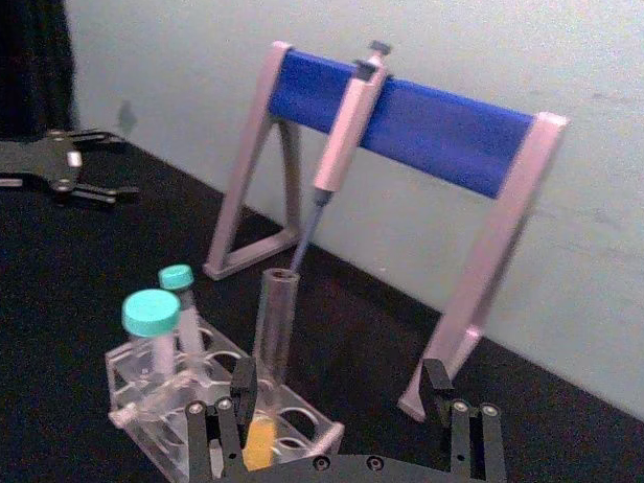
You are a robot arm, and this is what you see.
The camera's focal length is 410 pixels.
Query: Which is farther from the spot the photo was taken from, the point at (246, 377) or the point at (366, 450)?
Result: Of the pair the point at (246, 377) and the point at (366, 450), the one farther out is the point at (366, 450).
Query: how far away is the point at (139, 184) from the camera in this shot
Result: The point at (139, 184) has a depth from the camera of 28 inches.
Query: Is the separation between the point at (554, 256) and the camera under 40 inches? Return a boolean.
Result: True
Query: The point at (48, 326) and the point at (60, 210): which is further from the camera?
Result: Measured from the camera, the farther of the point at (48, 326) and the point at (60, 210) is the point at (60, 210).
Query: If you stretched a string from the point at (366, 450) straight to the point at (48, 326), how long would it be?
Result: Going straight from the point at (366, 450) to the point at (48, 326) covers 13 inches.
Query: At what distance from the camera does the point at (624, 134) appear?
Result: Seen from the camera, the point at (624, 134) lies at a depth of 15 inches.
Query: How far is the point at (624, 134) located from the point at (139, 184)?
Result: The vector from the point at (624, 134) to the point at (139, 184) has a length of 27 inches.
